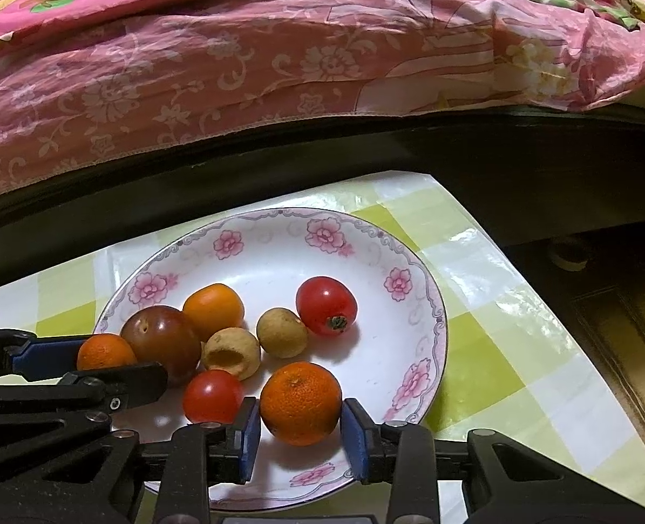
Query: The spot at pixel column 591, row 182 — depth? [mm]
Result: Roughly 388mm.
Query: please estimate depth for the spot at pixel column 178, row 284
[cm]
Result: 23.7cm, roughly.
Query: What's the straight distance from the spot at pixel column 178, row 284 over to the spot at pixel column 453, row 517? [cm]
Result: That's roughly 19.8cm.
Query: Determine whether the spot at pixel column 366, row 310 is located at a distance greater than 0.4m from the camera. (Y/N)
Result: N.
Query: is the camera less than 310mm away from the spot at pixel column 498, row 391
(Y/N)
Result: Y.
